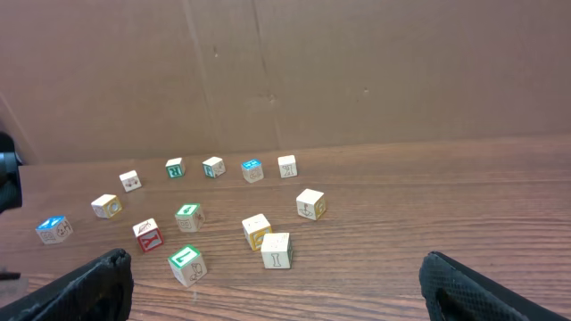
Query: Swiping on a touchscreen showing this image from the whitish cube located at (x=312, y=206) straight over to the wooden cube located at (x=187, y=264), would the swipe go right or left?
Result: Left.
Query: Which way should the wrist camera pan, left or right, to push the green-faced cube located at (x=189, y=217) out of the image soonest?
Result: Right.
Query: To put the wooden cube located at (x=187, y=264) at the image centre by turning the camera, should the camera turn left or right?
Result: Left.
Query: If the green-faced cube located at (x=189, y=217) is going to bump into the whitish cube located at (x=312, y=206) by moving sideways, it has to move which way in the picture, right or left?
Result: Right.
